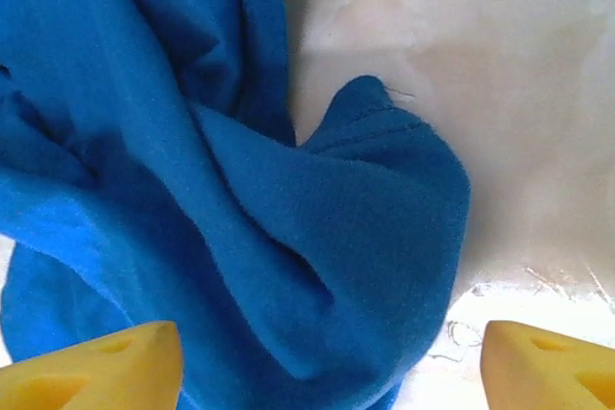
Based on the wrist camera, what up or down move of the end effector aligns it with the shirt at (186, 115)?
up by 2.8 centimeters
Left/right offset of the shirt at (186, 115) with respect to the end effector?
left by 4.1 centimeters
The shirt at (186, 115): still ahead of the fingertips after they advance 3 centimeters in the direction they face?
yes
